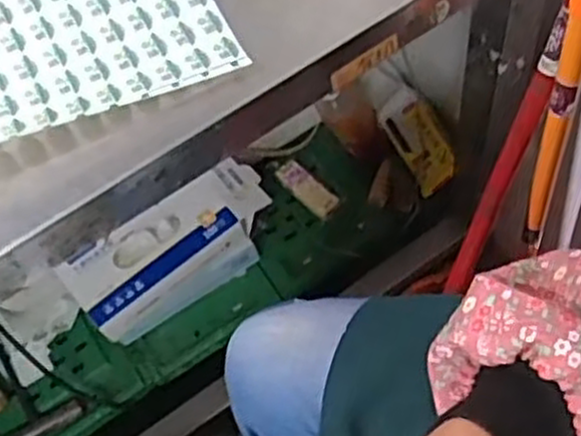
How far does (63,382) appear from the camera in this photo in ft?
3.407

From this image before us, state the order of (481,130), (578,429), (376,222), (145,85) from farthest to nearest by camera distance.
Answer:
(376,222) > (481,130) > (145,85) > (578,429)

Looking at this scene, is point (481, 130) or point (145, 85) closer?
point (145, 85)

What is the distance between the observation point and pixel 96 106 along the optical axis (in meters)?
0.532

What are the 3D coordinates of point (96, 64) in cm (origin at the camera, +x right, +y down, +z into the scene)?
(-13.1, -10.5, 55.7)

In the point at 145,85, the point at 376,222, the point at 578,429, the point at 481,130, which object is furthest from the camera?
the point at 376,222

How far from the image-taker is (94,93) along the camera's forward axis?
54.3 centimetres

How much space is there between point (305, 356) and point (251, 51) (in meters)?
0.219

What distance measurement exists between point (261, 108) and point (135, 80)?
86mm

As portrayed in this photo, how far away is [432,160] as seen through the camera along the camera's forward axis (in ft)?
3.568

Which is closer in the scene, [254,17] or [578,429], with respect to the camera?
[578,429]

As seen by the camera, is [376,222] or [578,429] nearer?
[578,429]

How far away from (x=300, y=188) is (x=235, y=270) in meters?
0.150

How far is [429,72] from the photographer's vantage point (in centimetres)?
105.4

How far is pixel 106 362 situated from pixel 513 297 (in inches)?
32.67

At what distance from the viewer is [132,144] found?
1.774 feet

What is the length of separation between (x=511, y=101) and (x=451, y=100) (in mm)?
260

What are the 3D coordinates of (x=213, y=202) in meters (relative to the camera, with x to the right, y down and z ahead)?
(-0.095, -0.020, 1.023)

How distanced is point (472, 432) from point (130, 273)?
754mm

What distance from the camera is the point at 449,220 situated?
1.078m

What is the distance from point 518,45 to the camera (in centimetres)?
76.9

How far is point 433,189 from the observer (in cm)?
108.4

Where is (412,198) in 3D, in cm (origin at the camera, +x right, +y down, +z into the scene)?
(17.2, -2.8, 109.2)
